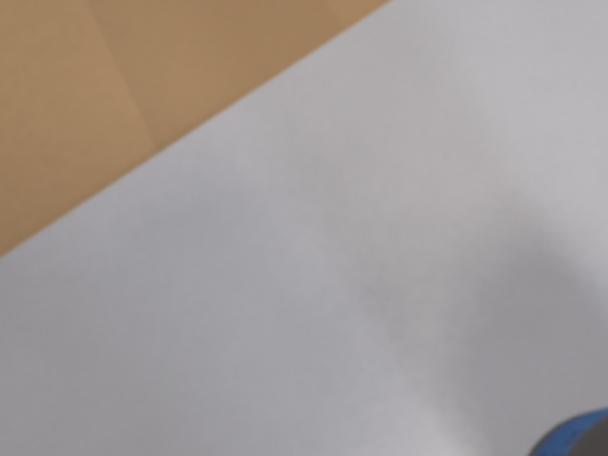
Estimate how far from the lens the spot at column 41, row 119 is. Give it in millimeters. 320
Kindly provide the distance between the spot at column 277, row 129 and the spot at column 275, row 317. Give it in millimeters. 49
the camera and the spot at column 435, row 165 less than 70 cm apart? Yes.
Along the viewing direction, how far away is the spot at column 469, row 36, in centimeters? 31.3
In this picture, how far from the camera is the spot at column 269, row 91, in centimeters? 31.5
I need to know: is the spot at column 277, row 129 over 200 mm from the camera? Yes.
